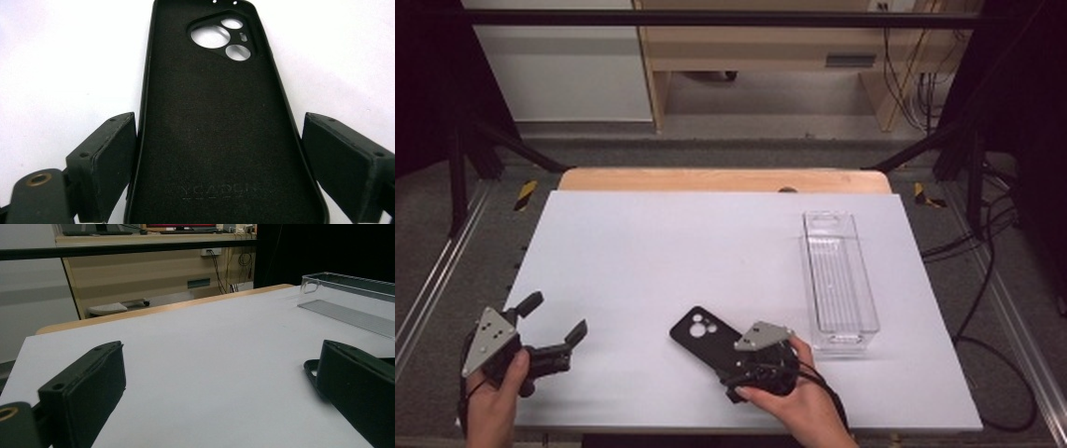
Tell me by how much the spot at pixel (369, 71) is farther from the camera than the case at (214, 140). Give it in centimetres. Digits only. 5.0
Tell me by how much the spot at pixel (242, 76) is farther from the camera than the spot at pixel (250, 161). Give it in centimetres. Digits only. 3.6
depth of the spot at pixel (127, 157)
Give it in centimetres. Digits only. 8.8
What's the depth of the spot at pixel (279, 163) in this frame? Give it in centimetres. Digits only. 9.4
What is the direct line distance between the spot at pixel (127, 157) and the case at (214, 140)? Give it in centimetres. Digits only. 3.8
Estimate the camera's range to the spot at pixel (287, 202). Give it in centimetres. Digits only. 8.6
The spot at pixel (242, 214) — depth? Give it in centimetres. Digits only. 8.4
